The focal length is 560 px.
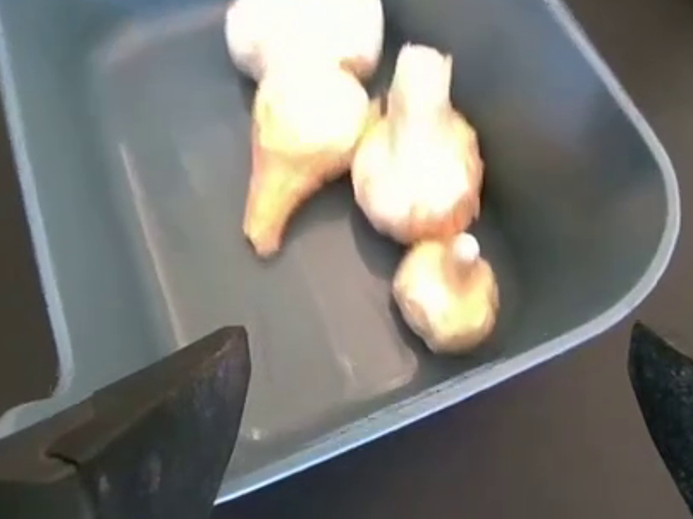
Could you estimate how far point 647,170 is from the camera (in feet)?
0.389

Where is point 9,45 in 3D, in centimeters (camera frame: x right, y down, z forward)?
(-10.2, -6.5, 17.5)

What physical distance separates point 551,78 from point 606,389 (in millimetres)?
101

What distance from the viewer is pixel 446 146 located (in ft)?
0.551

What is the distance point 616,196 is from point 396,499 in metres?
0.106

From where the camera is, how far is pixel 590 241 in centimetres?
14.1

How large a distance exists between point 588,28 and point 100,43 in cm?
21.1

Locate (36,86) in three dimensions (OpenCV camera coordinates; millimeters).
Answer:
(-98, -55, 183)

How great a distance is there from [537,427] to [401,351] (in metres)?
0.049

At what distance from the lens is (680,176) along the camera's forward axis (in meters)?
0.211

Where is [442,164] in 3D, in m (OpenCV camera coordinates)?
(0.029, -0.029, 0.167)

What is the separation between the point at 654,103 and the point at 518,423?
5.88 inches

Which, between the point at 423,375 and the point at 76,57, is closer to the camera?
the point at 423,375

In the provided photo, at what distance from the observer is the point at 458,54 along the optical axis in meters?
0.182

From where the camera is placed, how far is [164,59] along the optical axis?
24.1 centimetres

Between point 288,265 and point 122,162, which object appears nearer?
point 288,265

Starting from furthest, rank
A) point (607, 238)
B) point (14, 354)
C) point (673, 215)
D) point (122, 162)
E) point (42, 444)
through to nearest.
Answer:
point (122, 162), point (14, 354), point (607, 238), point (673, 215), point (42, 444)

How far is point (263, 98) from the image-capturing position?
191mm

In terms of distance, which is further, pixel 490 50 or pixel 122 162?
pixel 122 162

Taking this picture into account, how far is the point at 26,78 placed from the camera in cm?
17.8

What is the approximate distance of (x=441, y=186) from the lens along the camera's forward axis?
168 millimetres

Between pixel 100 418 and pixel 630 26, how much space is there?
0.270 m

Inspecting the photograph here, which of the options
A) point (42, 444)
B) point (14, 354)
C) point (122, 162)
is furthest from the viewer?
point (122, 162)
